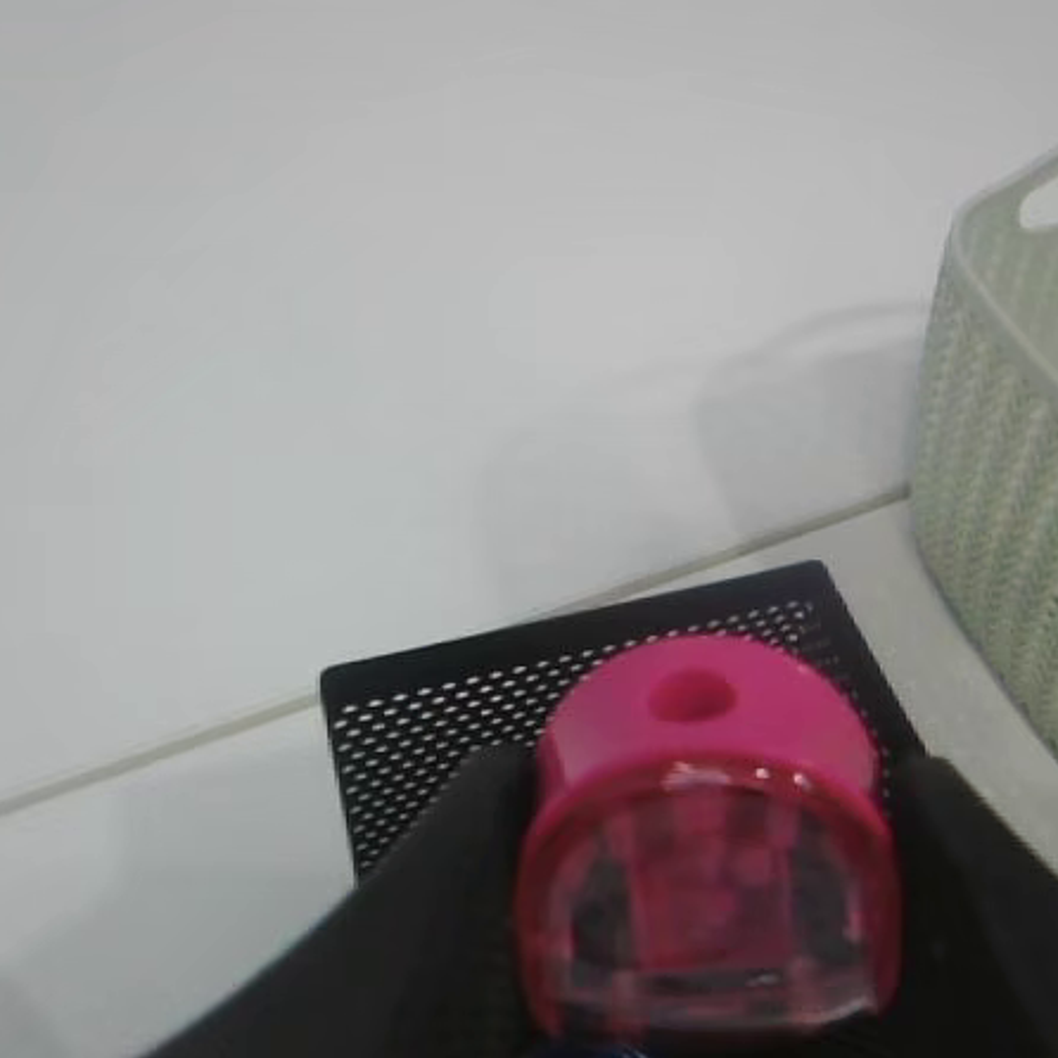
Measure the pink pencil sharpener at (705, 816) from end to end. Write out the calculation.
Actual span ≈ 3.5 cm
Endpoints: (702, 639), (710, 1032)
Span in the image = √((710 − 702)² + (1032 − 639)²) = 393 px
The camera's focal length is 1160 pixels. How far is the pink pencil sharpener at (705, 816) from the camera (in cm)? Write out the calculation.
Distance = focal length × actual span / span in the image = 1160 × 3.5 / 393 = 10.3 cm
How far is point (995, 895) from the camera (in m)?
0.089
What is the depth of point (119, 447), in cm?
31.4
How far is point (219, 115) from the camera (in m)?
0.430
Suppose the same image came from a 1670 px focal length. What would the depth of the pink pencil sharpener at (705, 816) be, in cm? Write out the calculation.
Distance = focal length × actual span / span in the image = 1670 × 3.5 / 393 = 14.9 cm
